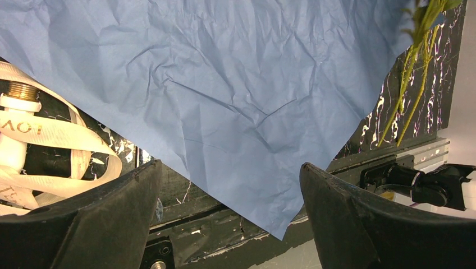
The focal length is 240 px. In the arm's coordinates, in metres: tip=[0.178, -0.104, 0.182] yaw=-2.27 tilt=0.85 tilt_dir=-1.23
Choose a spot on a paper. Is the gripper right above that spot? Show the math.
Paper: pixel (235, 83)
Going straight down, the gripper lands at: (162, 130)
Gap right in the image ≈ 0.099 m
Gap up in the image ≈ 0.057 m
Image right, in the arm's axes = (cos(yaw), sin(yaw)) = (cos(-2.27), sin(-2.27)) = (-0.644, -0.765)
Image up, in the arm's axes = (-sin(yaw), cos(yaw)) = (0.765, -0.644)
Move = gap right * image right + gap up * image up = 0.099 * (-0.644, -0.765) + 0.057 * (0.765, -0.644) = (-0.020, -0.112) m
Goal = tip + move = (0.178, -0.104) + (-0.020, -0.112) = (0.158, -0.216) m
Length of the move = sqrt((-0.020)^2 + (-0.112)^2) = 0.114 m
Lined up (within 0.02 m)? 0.114 >= 0.02, so no
